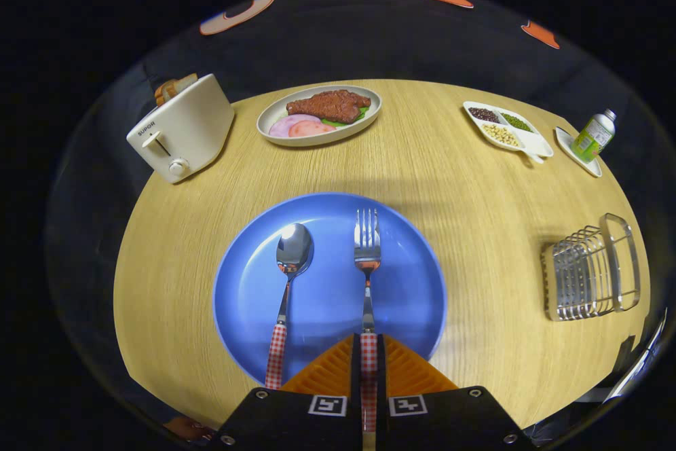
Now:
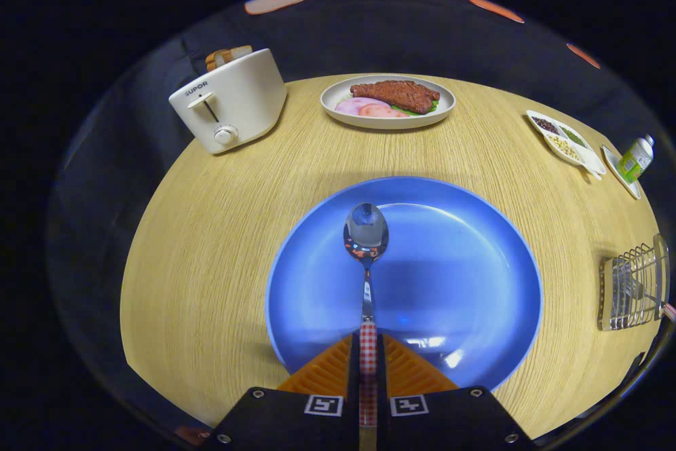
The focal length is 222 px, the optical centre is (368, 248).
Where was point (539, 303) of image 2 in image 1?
[443, 299]
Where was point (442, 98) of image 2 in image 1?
[373, 103]
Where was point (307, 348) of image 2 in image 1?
[256, 347]
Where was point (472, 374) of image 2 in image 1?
hidden
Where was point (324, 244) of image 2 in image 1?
[255, 258]
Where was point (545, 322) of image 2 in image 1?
[468, 316]
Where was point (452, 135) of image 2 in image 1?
[376, 141]
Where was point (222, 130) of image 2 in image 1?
[175, 162]
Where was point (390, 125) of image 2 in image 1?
[316, 141]
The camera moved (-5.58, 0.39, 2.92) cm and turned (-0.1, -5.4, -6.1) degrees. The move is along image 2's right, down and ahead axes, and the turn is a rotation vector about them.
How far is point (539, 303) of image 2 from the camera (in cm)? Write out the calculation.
Match in image 1: (443, 299)
Lens distortion: too large to triangulate
Depth by eye ≈ 12.2 cm
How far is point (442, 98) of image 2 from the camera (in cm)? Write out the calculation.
Match in image 1: (373, 103)
Lens distortion: too large to triangulate
Depth by eye ≈ 26.3 cm
